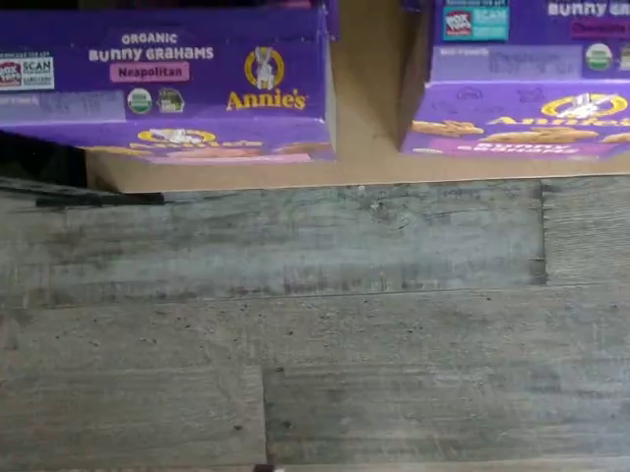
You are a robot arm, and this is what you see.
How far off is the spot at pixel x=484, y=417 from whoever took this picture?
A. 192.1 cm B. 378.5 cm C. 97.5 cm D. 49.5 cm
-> D. 49.5 cm
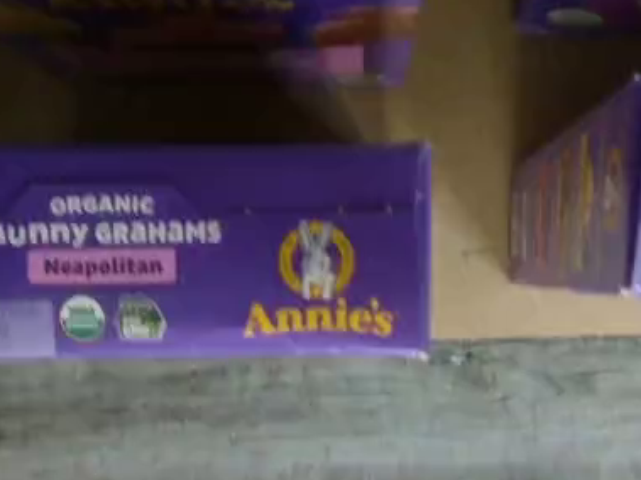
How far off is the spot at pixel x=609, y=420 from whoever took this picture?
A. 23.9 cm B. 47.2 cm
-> B. 47.2 cm
